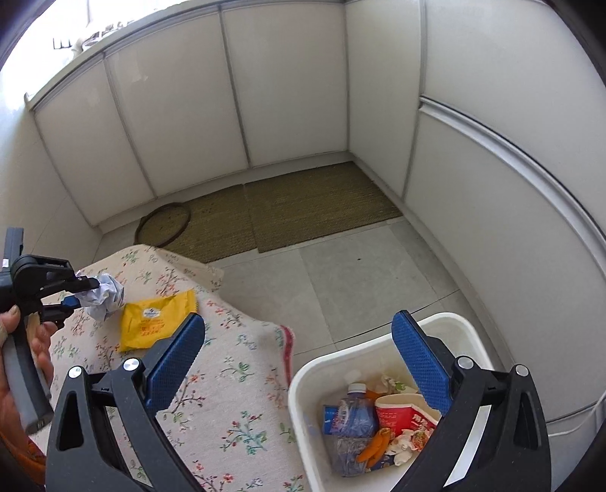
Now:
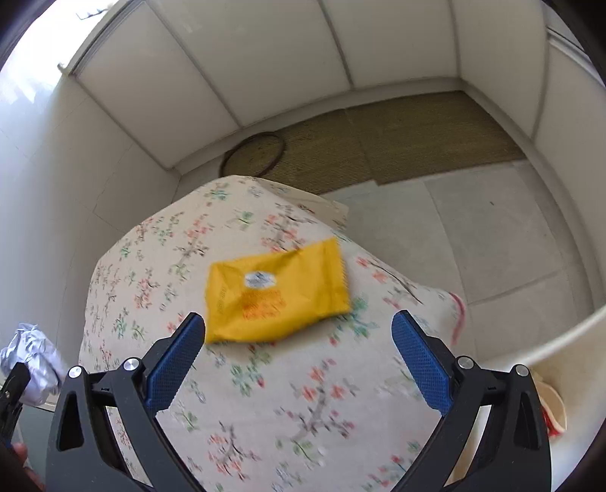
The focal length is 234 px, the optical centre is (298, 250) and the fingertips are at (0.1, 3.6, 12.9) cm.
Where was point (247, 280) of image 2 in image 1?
[144, 313]
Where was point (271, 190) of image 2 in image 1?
[164, 258]
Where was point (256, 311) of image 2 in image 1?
[148, 330]
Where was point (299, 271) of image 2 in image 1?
[173, 308]
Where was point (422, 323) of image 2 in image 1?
[241, 336]
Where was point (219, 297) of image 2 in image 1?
[128, 323]
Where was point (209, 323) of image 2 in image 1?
[122, 339]
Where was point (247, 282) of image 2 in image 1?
[145, 314]
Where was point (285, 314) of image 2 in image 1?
[163, 331]
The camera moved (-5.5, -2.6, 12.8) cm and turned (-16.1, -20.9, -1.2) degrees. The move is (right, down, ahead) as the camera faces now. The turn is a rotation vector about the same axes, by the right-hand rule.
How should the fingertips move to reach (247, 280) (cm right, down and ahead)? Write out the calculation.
Same point in image 1: (144, 313)
Lens distortion: too large to triangulate
Depth ≈ 18.8 cm
Right of the camera = (x - centre x) × depth / focal length = (247 - 298) × 18.8 / 234 = -4.1 cm
Down from the camera = (y - centre y) × depth / focal length = (280 - 250) × 18.8 / 234 = 2.4 cm
Offset = (right, down, depth) - fingertips = (-4.1, 2.4, 18.8) - (0.1, 3.6, 12.9) = (-4.2, -1.2, 5.9) cm
Between the fingers? no
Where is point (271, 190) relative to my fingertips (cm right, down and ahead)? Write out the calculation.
Same point in image 1: (164, 258)
Lens distortion: too large to triangulate
Depth ≈ 26.0 cm
Right of the camera ≈ -3.1 cm
Down from the camera ≈ -6.8 cm
Offset = (right, down, depth) - fingertips = (-3.1, -6.8, 26.0) - (0.1, 3.6, 12.9) = (-3.2, -10.4, 13.1) cm
Between the fingers? no
